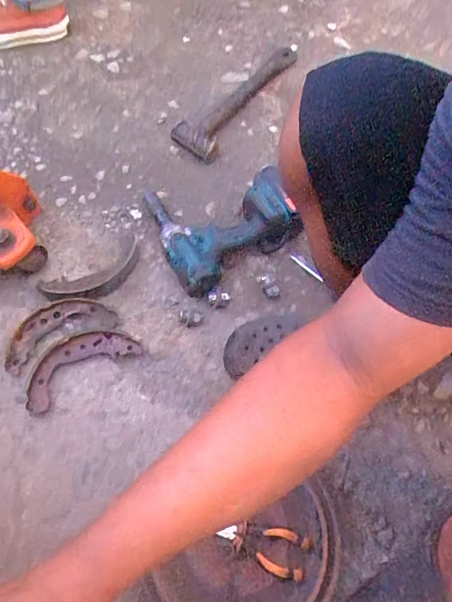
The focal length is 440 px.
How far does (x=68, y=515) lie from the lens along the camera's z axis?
0.613 m

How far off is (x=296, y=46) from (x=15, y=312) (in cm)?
76.0

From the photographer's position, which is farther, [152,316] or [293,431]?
[152,316]

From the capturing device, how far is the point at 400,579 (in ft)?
1.856

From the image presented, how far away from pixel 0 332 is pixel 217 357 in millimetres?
356

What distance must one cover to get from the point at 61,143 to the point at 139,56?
236mm

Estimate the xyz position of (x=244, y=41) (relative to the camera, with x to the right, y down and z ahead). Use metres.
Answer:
(0.037, -0.530, 0.899)

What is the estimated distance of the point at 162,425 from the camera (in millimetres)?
638

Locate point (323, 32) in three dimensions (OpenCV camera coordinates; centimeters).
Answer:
(20.9, -57.5, 94.6)

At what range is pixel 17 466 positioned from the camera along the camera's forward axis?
24.39 inches

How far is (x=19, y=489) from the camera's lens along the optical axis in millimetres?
609

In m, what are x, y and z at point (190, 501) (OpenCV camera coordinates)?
(-0.023, 0.128, 0.282)

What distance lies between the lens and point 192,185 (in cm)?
82.3

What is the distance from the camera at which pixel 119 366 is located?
662mm

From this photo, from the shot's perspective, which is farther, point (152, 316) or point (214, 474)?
point (152, 316)

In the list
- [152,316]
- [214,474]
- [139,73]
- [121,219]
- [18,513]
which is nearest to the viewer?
[214,474]

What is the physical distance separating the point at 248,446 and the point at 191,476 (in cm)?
4.3

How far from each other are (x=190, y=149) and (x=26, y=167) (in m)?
0.309

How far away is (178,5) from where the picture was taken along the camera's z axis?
0.886 meters

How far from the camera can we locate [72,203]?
0.792m

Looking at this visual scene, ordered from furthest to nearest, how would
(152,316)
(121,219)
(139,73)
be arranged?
(139,73), (121,219), (152,316)

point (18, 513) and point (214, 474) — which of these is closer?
point (214, 474)
